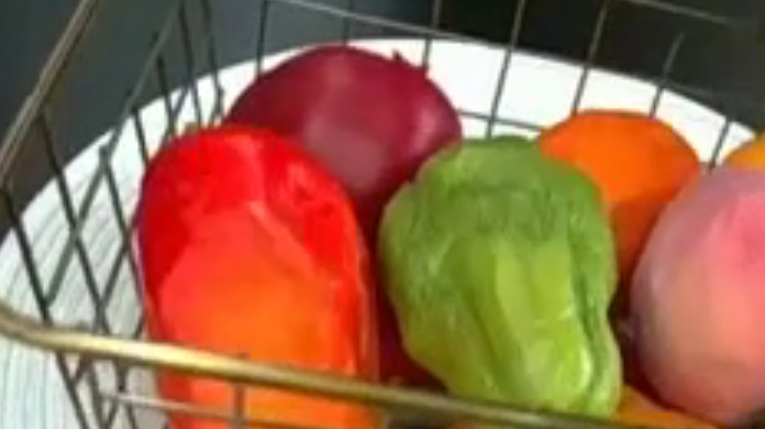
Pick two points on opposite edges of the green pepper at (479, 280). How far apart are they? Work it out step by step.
Actual span ≈ 6.1 cm
Edges: (382, 286), (616, 273)
Apparent span = sqrt((616 - 382)^2 + (286 - 273)^2) = 234 px
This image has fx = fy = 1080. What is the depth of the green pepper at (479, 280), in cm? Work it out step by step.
Depth = focal length * actual span / apparent span = 1080 * 6.1 / 234 = 28.2 cm
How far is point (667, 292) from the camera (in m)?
0.294
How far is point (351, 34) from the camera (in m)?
0.471
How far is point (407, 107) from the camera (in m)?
0.331
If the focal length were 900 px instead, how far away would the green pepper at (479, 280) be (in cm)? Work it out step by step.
Depth = focal length * actual span / apparent span = 900 * 6.1 / 234 = 23.5 cm
